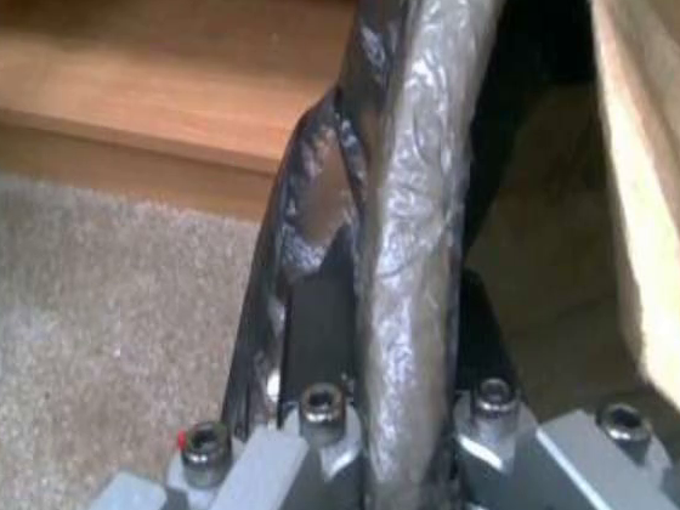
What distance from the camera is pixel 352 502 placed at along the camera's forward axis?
3.92 inches

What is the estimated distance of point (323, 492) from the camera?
0.314ft

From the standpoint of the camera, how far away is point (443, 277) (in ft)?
0.34

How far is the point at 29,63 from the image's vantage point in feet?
1.73

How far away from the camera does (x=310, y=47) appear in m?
0.56

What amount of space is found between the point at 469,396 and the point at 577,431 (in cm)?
2.2

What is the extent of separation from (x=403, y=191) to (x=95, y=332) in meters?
0.41

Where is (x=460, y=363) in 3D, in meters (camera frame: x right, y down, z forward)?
(0.023, 0.015, 0.114)

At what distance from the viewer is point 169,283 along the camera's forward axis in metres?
0.48

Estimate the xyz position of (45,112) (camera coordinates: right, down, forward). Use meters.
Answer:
(-0.248, -0.091, 0.495)

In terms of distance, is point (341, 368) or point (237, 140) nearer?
point (341, 368)

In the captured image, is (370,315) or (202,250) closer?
(370,315)

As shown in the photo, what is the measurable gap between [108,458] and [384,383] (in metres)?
0.36

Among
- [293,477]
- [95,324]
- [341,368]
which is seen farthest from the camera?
[95,324]

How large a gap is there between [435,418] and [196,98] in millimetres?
451

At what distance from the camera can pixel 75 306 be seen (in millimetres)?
469

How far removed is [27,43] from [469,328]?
1.806 ft

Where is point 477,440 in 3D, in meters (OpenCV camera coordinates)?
(0.023, 0.023, 0.102)

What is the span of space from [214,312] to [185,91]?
15.3 centimetres

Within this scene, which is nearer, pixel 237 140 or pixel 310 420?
pixel 310 420

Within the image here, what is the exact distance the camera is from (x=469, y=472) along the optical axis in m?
0.10

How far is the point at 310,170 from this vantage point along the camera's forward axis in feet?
0.51

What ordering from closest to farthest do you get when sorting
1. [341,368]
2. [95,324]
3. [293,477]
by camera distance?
[293,477], [341,368], [95,324]
